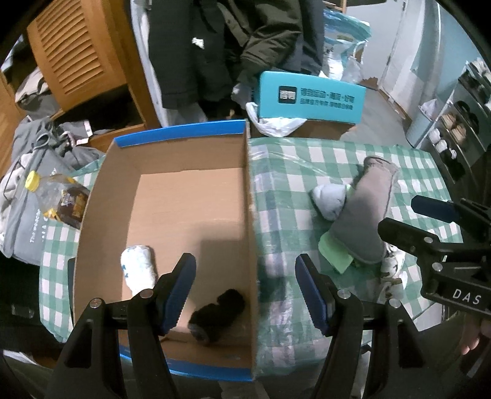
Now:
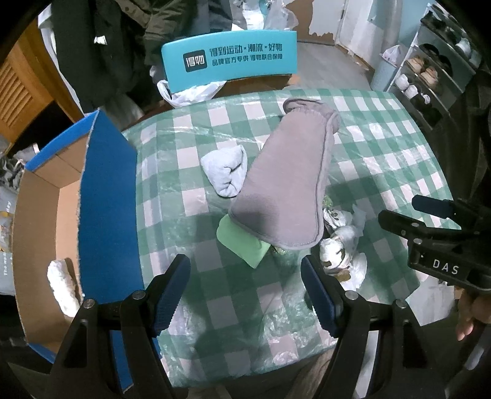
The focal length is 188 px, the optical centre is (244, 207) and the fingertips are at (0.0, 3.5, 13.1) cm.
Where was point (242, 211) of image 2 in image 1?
[342, 232]
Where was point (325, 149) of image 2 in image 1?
[390, 197]
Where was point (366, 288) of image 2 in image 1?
[403, 297]
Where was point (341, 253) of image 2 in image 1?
[395, 267]
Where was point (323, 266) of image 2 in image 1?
[383, 276]
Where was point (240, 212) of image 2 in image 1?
[341, 232]
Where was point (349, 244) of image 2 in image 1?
[400, 263]
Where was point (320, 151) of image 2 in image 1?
[387, 198]
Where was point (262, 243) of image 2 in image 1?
[349, 256]
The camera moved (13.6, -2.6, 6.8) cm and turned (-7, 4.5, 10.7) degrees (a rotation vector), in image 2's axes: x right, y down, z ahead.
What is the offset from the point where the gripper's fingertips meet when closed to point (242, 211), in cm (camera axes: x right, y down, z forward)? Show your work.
In image 1: (342, 232)
Lens distortion: too large to triangulate
Estimated depth ≈ 21.1 cm
Right of the camera = (x - centre x) · depth / focal length = (242 - 244) · 21.1 / 188 = -0.2 cm
Down from the camera = (y - centre y) · depth / focal length = (211 - 207) · 21.1 / 188 = 0.4 cm
Offset = (right, down, depth) - fingertips = (-0.2, 0.4, 21.1) - (0.0, 3.5, 13.1) = (-0.2, -3.1, 8.0) cm
Between the fingers? no
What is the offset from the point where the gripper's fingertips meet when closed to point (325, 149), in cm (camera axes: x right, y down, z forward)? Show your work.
In image 1: (390, 197)
Lens distortion: too large to triangulate
Estimated depth ≈ 21.9 cm
Right of the camera ≈ 10.4 cm
Down from the camera ≈ -7.4 cm
Offset = (right, down, depth) - fingertips = (10.4, -7.4, 21.9) - (0.0, 3.5, 13.1) = (10.4, -10.9, 8.8) cm
Between the fingers? no
